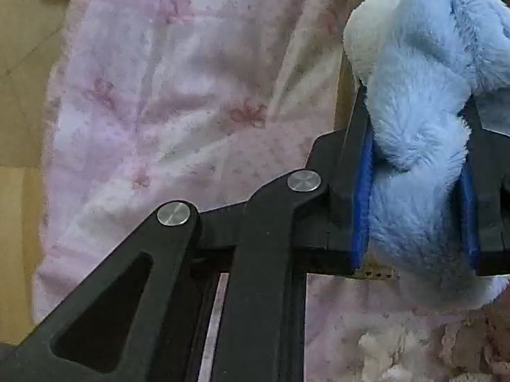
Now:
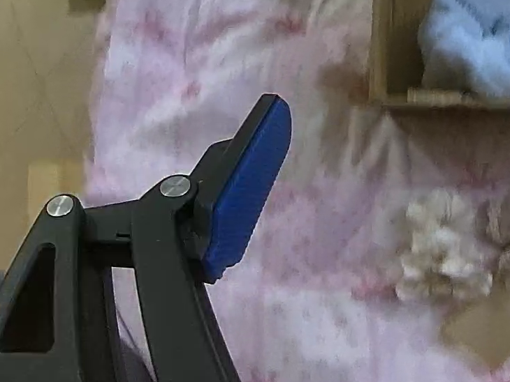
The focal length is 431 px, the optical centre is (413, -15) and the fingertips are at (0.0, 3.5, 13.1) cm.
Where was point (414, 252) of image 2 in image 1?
[365, 381]
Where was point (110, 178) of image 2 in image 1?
[62, 258]
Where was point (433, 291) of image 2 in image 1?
out of view
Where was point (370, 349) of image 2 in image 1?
out of view
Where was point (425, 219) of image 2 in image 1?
[378, 351]
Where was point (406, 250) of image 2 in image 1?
[357, 371]
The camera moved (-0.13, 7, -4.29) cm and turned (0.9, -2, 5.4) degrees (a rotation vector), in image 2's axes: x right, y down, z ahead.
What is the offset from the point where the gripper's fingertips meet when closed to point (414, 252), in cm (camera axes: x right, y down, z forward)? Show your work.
Same point in image 1: (365, 381)
Lens distortion: too large to triangulate
Depth by eye ≈ 19.0 cm
Right of the camera ≈ 0.1 cm
Down from the camera ≈ 13.7 cm
From the fingertips = (right, down, depth) - fingertips = (0.1, 13.7, 19.0) - (0.0, 3.5, 13.1) = (0.1, 10.2, 5.9) cm
Is that point where the fingertips would close? no
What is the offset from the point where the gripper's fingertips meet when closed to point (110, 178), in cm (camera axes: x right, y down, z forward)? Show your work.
Same point in image 1: (62, 258)
Lens distortion: too large to triangulate
Depth by eye ≈ 20.8 cm
Right of the camera ≈ -19.7 cm
Down from the camera ≈ 12.5 cm
From the fingertips = (right, down, depth) - fingertips = (-19.7, 12.5, 20.8) - (0.0, 3.5, 13.1) = (-19.7, 9.0, 7.7) cm
Is that point where the fingertips would close? no
